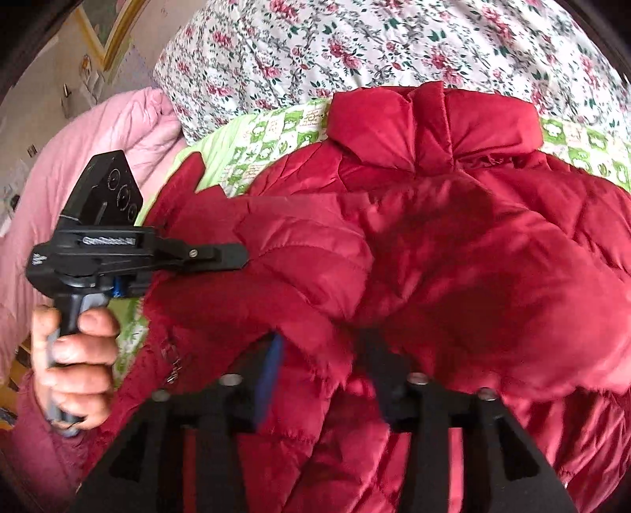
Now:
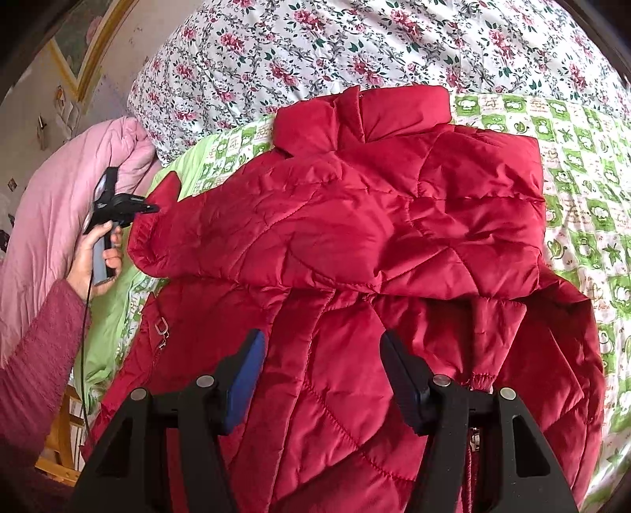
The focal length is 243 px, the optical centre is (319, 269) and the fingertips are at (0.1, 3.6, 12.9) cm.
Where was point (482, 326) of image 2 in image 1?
[588, 425]
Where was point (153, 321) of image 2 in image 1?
[161, 343]
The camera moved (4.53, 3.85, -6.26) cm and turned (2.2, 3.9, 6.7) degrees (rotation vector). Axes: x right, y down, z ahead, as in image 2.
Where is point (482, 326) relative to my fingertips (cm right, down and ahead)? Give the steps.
Same point in image 1: (588, 425)
Lens distortion: too large to triangulate
Depth by eye ≈ 12.0 cm
Right of the camera ≈ 9.8 cm
Down from the camera ≈ 3.4 cm
From the fingertips = (right, down, depth) - fingertips = (9.8, 3.4, 12.0) - (0.1, 3.6, 12.9) = (9.7, -0.2, -0.9) cm
Between the fingers? no
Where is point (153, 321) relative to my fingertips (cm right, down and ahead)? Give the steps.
Same point in image 1: (161, 343)
Lens distortion: too large to triangulate
Depth by eye ≈ 25.2 cm
Right of the camera ≈ -21.3 cm
Down from the camera ≈ 6.5 cm
From the fingertips = (right, down, depth) - fingertips = (-21.3, 6.5, 25.2) - (0.1, 3.6, 12.9) = (-21.4, 2.9, 12.3) cm
Between the fingers? no
